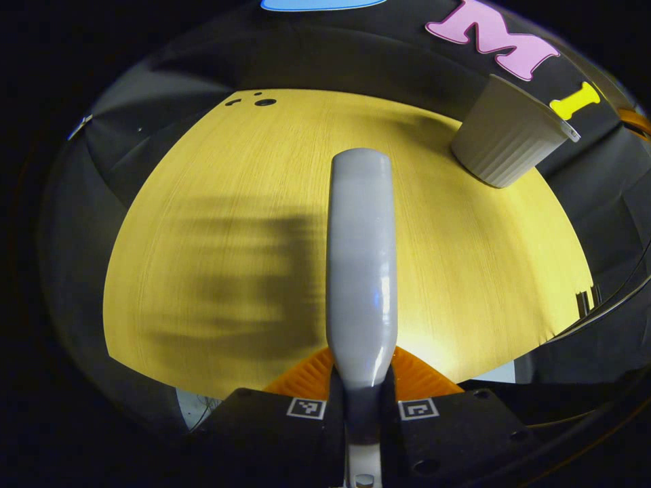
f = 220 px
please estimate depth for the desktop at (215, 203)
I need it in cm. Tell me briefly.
Looks like 18 centimetres.
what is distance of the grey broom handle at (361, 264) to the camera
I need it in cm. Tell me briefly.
Roughly 10 centimetres.
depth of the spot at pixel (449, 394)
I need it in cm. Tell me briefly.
Maybe 6 centimetres.
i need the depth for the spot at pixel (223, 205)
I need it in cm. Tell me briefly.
Depth: 18 centimetres.
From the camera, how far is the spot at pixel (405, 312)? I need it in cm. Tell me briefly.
It's about 15 centimetres away.
